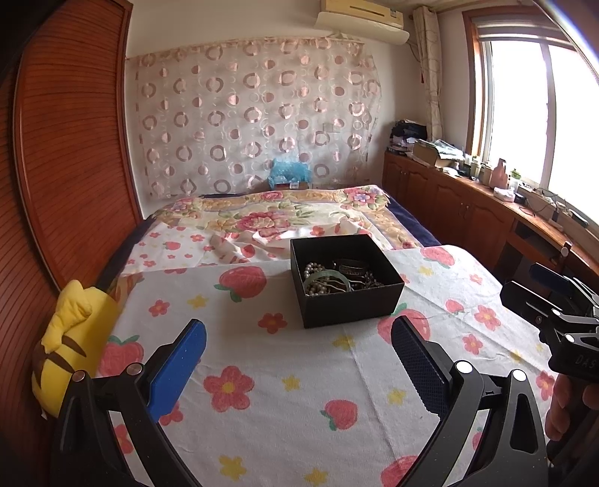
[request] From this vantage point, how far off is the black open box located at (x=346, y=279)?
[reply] roughly 0.304 meters
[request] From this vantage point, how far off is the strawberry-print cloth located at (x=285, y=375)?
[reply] roughly 0.220 meters
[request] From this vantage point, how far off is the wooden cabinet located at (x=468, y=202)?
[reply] roughly 1.161 meters
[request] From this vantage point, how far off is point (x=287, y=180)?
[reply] roughly 1.902 meters
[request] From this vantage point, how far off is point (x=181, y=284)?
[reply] roughly 0.335 meters
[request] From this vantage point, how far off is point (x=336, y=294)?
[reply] roughly 0.247 meters
